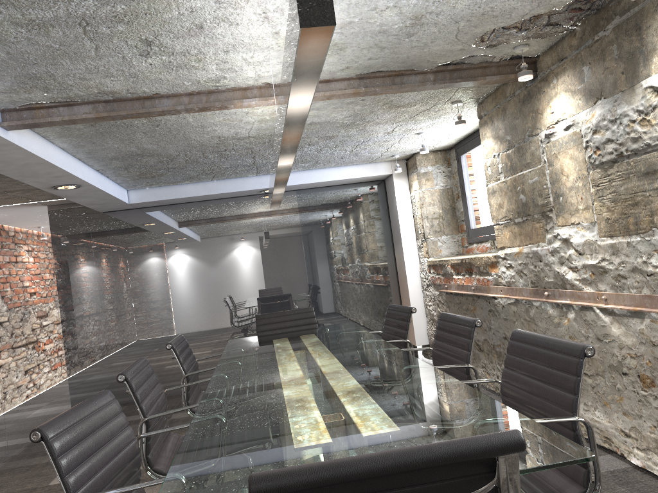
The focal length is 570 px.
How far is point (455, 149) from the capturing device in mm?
5549

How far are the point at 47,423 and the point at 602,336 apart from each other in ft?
8.30

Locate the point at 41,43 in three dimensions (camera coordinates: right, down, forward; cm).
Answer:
(-111, -78, 219)

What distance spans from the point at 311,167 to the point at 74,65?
3421 mm

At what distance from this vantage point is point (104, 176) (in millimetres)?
4813

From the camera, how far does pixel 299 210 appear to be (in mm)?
6221

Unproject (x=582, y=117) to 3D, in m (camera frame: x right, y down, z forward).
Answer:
(1.25, -0.64, 2.82)

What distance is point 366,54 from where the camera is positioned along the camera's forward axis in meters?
2.77

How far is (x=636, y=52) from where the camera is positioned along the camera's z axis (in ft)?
7.81

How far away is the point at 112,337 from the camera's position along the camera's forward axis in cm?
595

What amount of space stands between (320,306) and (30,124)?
3834mm

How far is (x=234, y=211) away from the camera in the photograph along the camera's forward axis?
20.2 ft

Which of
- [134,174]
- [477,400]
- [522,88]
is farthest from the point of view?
[134,174]

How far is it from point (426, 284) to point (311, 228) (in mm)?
1388

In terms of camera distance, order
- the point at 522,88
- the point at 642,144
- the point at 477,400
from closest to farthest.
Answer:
1. the point at 477,400
2. the point at 642,144
3. the point at 522,88

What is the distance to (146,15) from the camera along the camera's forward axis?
2080 mm

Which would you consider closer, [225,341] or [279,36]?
[279,36]

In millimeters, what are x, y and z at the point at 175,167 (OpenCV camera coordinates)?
(-1316, -673, 4875)

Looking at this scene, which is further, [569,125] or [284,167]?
[569,125]

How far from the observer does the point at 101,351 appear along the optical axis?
5.93 metres

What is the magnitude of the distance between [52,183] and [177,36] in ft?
7.86

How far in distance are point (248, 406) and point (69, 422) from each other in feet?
1.93
